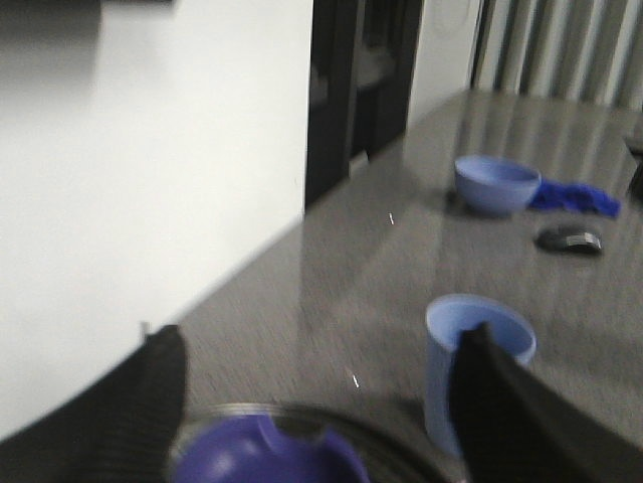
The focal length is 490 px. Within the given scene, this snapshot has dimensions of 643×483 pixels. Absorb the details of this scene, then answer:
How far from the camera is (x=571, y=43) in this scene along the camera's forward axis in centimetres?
223.5

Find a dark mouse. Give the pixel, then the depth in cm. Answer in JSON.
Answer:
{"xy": [570, 240], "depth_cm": 76.7}

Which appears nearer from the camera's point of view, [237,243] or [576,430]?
[576,430]

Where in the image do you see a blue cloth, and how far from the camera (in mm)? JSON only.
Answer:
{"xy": [573, 196], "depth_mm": 952}

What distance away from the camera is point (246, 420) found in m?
0.195

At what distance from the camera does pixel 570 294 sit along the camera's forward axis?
0.664 metres

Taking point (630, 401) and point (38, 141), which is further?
point (630, 401)

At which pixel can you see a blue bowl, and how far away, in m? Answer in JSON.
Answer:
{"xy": [494, 183], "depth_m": 0.843}

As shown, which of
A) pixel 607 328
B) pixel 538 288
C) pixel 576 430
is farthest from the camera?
pixel 538 288

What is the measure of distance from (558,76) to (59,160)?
7.972ft

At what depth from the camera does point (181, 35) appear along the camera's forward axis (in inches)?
18.14

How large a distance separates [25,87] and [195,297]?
1.028 ft

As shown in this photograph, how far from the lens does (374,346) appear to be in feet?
1.727

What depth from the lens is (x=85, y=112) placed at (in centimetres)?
37.7

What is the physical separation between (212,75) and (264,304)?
0.259m

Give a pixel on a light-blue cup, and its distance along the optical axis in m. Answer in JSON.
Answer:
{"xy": [439, 387], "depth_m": 0.390}

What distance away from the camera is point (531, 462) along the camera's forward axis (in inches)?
3.26

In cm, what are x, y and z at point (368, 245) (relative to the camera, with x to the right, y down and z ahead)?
(7.0, 3.6, 74.8)

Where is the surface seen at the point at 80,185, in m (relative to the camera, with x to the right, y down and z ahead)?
(-0.187, -0.028, 0.387)

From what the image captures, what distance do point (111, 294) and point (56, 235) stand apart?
0.090 metres

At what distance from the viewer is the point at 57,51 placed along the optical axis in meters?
0.343
